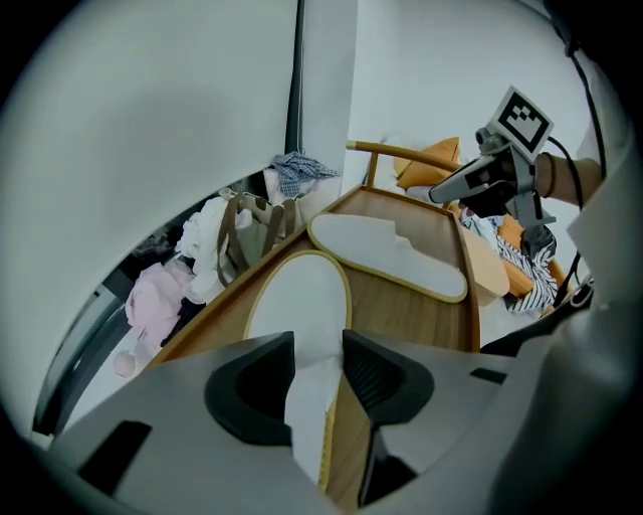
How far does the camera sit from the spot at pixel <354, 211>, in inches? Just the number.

13.1

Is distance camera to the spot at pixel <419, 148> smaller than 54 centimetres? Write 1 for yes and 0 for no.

0

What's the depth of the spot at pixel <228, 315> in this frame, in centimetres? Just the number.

16.0

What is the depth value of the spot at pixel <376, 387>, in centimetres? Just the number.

6.1

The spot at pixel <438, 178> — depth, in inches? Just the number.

26.3

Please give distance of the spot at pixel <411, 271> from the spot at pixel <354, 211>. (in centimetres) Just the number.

19.1

